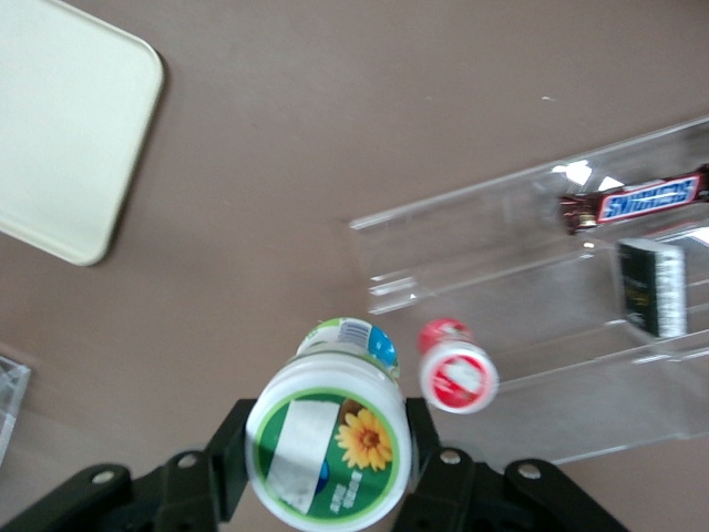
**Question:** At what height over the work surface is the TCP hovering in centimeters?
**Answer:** approx. 34.1 centimeters

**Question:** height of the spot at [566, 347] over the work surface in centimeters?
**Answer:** approx. 3.7 centimeters

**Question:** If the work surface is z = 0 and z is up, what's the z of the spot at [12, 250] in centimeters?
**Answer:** approx. 0.0 centimeters

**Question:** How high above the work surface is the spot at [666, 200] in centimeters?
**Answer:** approx. 5.1 centimeters

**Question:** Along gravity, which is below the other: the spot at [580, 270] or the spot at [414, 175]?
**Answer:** the spot at [414, 175]

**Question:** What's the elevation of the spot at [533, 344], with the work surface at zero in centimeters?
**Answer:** approx. 3.2 centimeters

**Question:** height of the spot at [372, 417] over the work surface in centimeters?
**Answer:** approx. 36.1 centimeters

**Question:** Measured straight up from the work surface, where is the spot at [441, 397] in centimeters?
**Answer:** approx. 17.3 centimeters

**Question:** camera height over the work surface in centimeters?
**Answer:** approx. 48.3 centimeters

